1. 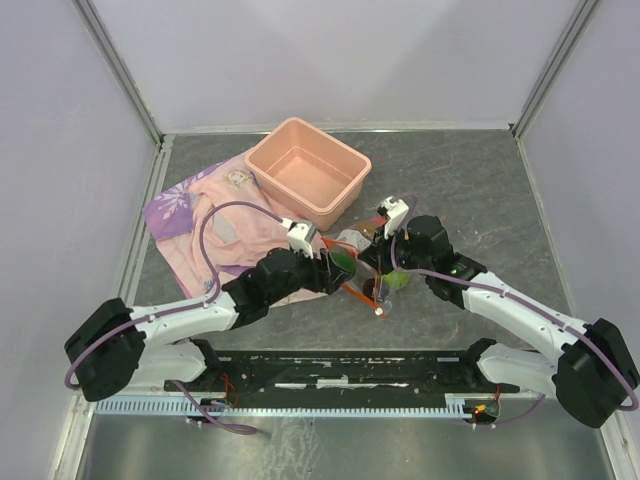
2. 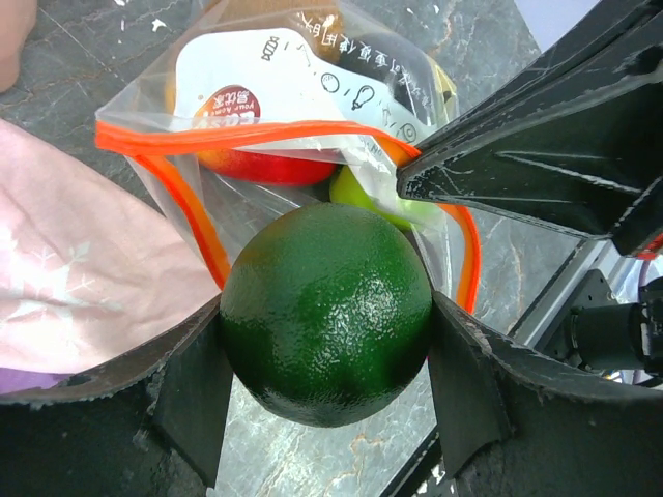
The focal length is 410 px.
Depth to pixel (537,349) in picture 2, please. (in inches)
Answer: Measured from the camera, pixel (537,349) in picture 2 is 15.1 inches away.
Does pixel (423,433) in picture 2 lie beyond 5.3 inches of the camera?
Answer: yes
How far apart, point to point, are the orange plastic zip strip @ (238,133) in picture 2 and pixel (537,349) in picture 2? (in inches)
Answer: The 3D distance between the orange plastic zip strip @ (238,133) in picture 2 and pixel (537,349) in picture 2 comes to 14.4 inches.
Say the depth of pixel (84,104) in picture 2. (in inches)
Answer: The z-distance from the camera to pixel (84,104) in picture 2 is 9.2 inches.
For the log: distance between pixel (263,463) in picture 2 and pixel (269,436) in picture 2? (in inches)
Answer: The actual distance between pixel (263,463) in picture 2 and pixel (269,436) in picture 2 is close to 0.6 inches.
